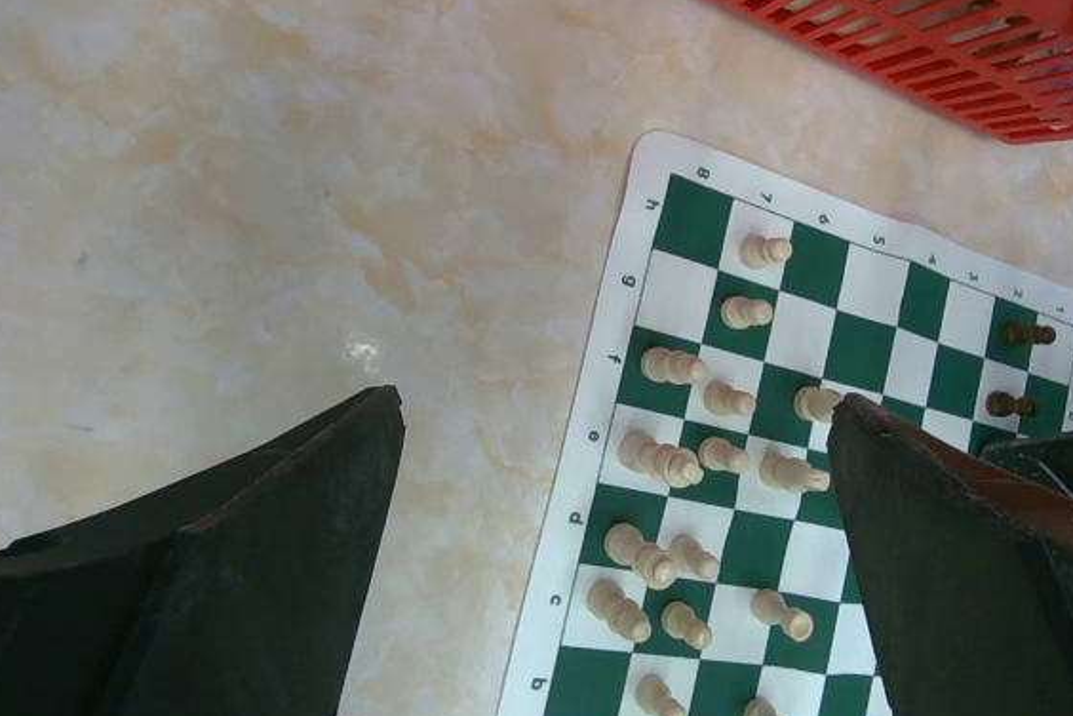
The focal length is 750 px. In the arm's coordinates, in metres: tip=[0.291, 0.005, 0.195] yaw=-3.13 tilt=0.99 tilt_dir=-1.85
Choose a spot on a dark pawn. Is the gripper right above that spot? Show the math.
Dark pawn: pixel (1016, 334)
Spot straight below the gripper: (446, 387)
Gap right in the image ≈ 0.326 m
Gap up in the image ≈ 0.026 m
Image right, in the arm's axes = (cos(yaw), sin(yaw)) = (cos(-3.13), sin(-3.13)) = (-1.000, -0.012)
Image up, in the arm's axes = (-sin(yaw), cos(yaw)) = (0.012, -1.000)
Move = gap right × image right + gap up × image up = 0.326 × (-1.000, -0.012) + 0.026 × (0.012, -1.000) = (-0.326, -0.030) m
New position = tip + move = (0.291, 0.005) + (-0.326, -0.030) = (-0.035, -0.025) m
Distance to move = √((-0.326)² + (-0.030)²) = 0.327 m
Lined up (within 0.02 m)? 0.327 ≥ 0.02, so no
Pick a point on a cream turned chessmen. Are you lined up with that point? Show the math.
Cream turned chessmen: pixel (626, 545)
Spot straight below the gripper: (446, 387)
Gap right in the image ≈ 0.078 m
Gap up in the image ≈ -0.071 m
Image right, in the arm's axes = (cos(yaw), sin(yaw)) = (cos(-3.13), sin(-3.13)) = (-1.000, -0.012)
Image up, in the arm's axes = (-sin(yaw), cos(yaw)) = (0.012, -1.000)
Move = gap right × image right + gap up × image up = 0.078 × (-1.000, -0.012) + (-0.071) × (0.012, -1.000) = (-0.079, 0.070) m
New position = tip + move = (0.291, 0.005) + (-0.079, 0.070) = (0.212, 0.075) m
Distance to move = √((-0.079)² + 0.070²) = 0.106 m
Lined up (within 0.02 m)? 0.106 ≥ 0.02, so no
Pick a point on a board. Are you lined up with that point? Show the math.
Board: pixel (889, 315)
Spot straight below the gripper: (446, 387)
Gap right in the image ≈ 0.237 m
Gap up in the image ≈ 0.035 m
Image right, in the arm's axes = (cos(yaw), sin(yaw)) = (cos(-3.13), sin(-3.13)) = (-1.000, -0.012)
Image up, in the arm's axes = (-sin(yaw), cos(yaw)) = (0.012, -1.000)
Move = gap right × image right + gap up × image up = 0.237 × (-1.000, -0.012) + 0.035 × (0.012, -1.000) = (-0.237, -0.038) m
New position = tip + move = (0.291, 0.005) + (-0.237, -0.038) = (0.054, -0.033) m
Distance to move = √((-0.237)² + (-0.038)²) = 0.240 m
Lined up (within 0.02 m)? 0.240 ≥ 0.02, so no
